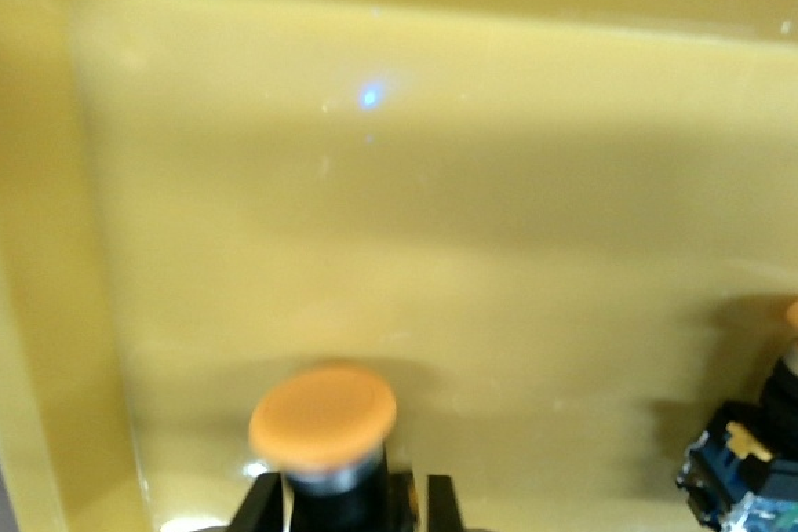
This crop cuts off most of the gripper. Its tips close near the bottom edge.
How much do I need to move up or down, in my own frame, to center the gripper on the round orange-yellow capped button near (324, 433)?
You need 0.034 meters up.
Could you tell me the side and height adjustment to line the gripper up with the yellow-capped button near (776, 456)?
Needs 0.116 meters to the right and 0.022 meters up to point at the yellow-capped button near (776, 456).
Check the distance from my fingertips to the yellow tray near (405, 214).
The gap is 0.090 meters.
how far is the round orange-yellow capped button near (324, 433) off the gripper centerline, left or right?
My estimate is 0.006 meters to the left.
